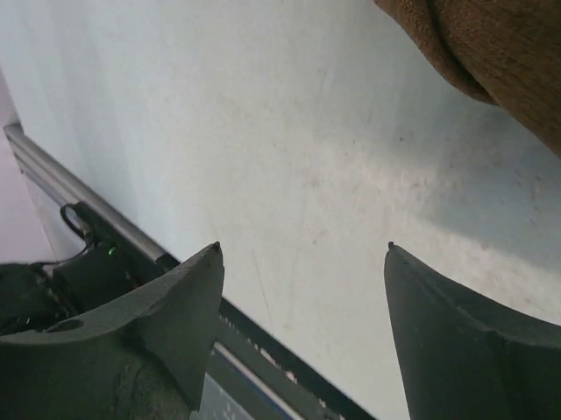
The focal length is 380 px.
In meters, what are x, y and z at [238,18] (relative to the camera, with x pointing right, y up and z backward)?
(-0.020, 0.092, -0.182)

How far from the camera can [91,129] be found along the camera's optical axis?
0.361m

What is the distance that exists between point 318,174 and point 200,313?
3.73 inches

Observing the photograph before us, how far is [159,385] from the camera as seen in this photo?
89 mm

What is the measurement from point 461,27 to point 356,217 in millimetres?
103

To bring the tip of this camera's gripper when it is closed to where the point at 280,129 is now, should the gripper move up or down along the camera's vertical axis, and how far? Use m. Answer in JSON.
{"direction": "up", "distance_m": 0.058}

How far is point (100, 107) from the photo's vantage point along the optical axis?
32.7 centimetres

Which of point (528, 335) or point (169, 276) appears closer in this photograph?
point (528, 335)

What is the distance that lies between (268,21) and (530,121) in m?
0.120

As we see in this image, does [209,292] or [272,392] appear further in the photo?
[272,392]

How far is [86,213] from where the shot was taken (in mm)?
435

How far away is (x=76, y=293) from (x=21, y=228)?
36.5 cm

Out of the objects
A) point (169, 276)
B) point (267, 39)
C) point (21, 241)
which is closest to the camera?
point (169, 276)

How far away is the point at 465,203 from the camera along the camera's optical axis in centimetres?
14.2

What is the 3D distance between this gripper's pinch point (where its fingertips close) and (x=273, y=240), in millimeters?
89

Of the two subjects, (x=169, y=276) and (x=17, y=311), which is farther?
(x=17, y=311)

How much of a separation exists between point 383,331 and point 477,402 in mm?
138

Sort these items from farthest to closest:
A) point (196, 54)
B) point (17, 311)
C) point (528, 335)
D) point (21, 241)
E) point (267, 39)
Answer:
point (21, 241) → point (17, 311) → point (196, 54) → point (267, 39) → point (528, 335)

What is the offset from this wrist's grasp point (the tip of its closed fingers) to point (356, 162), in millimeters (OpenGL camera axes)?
(25, 39, -20)

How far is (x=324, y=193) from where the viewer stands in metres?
0.191

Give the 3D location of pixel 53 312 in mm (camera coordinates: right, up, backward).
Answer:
(-201, -91, -347)

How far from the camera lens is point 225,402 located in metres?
0.417

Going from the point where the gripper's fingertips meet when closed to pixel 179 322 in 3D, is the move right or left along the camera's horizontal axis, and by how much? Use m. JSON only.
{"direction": "left", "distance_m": 0.036}

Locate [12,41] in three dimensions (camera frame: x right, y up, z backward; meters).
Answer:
(-0.273, 0.173, -0.404)

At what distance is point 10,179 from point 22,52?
280 millimetres

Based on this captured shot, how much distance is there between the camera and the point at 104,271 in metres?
0.397

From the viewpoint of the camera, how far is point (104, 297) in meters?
0.388
